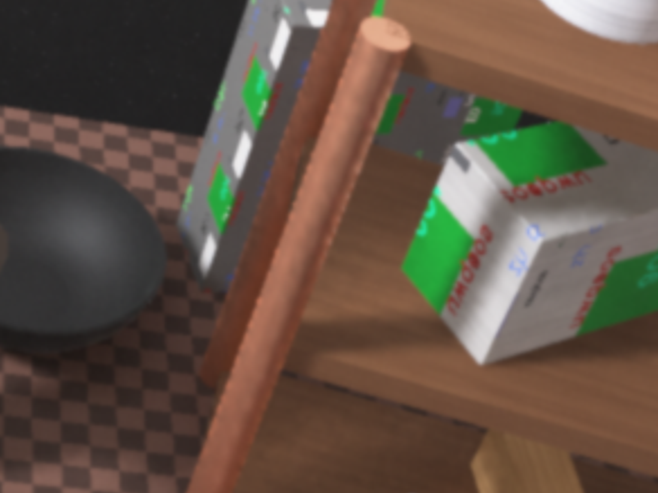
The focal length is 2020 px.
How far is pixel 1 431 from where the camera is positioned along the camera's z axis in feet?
3.597

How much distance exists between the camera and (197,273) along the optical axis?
1.225m

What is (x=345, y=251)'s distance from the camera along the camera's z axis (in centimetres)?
98.5

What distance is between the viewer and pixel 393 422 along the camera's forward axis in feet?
3.825

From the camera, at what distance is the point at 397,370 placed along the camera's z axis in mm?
933
